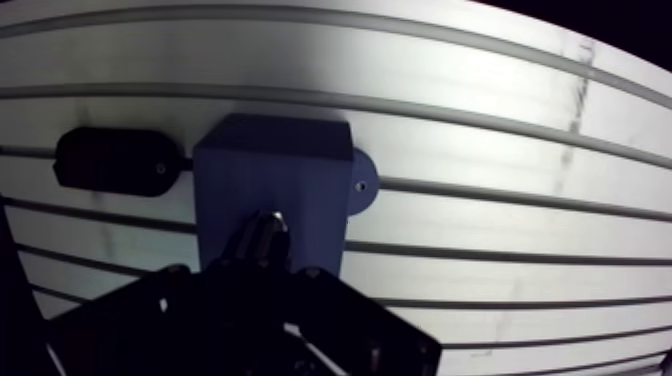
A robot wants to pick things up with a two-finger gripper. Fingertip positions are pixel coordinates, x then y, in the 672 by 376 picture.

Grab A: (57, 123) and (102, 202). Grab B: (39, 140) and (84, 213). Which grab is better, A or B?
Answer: A

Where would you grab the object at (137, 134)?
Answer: [[110, 114], [120, 201]]

